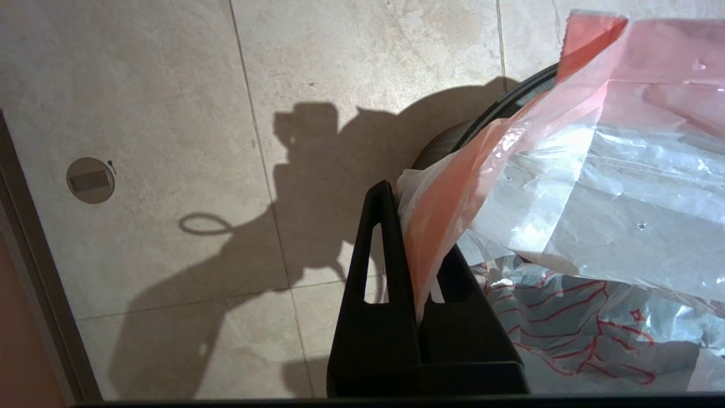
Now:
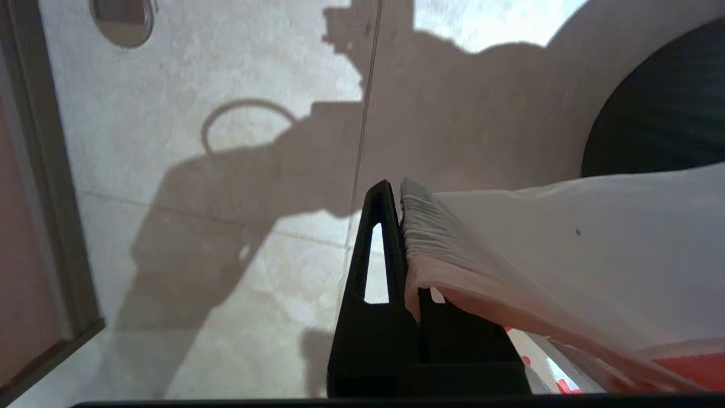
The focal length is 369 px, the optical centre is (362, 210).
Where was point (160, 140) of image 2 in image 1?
[134, 258]
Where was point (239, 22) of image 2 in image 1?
[172, 164]
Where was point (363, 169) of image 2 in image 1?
[281, 229]
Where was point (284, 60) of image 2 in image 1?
[207, 178]
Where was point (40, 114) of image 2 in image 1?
[42, 269]
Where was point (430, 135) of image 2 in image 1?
[314, 193]
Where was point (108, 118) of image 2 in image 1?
[93, 255]
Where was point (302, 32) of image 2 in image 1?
[214, 157]
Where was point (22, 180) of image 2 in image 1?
[36, 320]
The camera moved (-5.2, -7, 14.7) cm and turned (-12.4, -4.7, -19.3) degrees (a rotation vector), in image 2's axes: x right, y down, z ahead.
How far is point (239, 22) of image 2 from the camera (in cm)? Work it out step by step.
In image 1: (172, 164)
Lens distortion: small
Without the rotation = (172, 164) rotated by (12.4, 4.7, 19.3) degrees = (237, 25)
Disparity in y = 25 - 22 = 3 px, too small to triangulate
Depth: about 30.1 cm
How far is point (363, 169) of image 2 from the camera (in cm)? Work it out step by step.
In image 1: (281, 229)
Lens distortion: small
Without the rotation = (281, 229) rotated by (12.4, 4.7, 19.3) degrees = (322, 127)
Disparity in y = 127 - 169 = -42 px
Pixels from centre = 127 - 210 = -83 px
Depth = (focal length * move down - pixels from centre * move ahead) / disparity = (369 * (-7) - (-83) * 14.7) / (-42) = (-2583 - (-1220.1)) / (-42) = -1362.9 / (-42) = 32.5 cm
